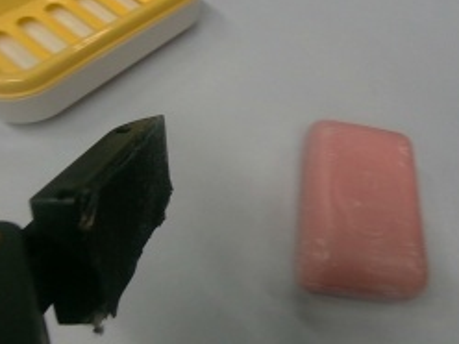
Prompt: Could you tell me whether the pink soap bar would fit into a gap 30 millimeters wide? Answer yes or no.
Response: no

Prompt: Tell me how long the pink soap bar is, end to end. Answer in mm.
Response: about 77 millimeters

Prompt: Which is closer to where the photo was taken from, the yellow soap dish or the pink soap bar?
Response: the pink soap bar

